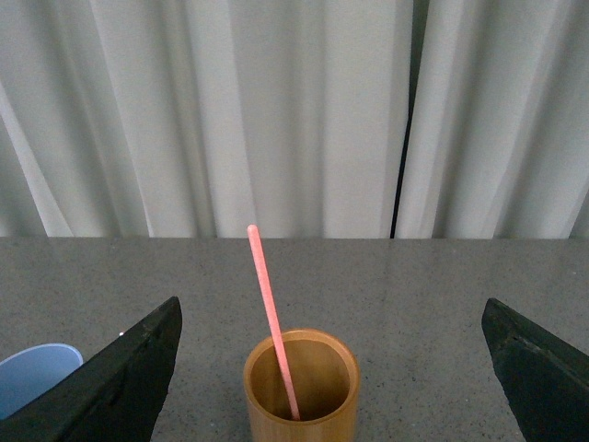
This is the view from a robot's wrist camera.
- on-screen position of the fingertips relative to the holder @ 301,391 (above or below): Above.
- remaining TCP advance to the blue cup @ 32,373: 12.3 centimeters.
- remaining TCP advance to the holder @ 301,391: 12.2 centimeters.
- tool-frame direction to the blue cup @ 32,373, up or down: Down.
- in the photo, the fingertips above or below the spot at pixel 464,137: Below.
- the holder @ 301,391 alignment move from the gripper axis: Left by 0.3 centimeters, down by 20.8 centimeters.
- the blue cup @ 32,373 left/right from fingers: Left by 22.7 centimeters.
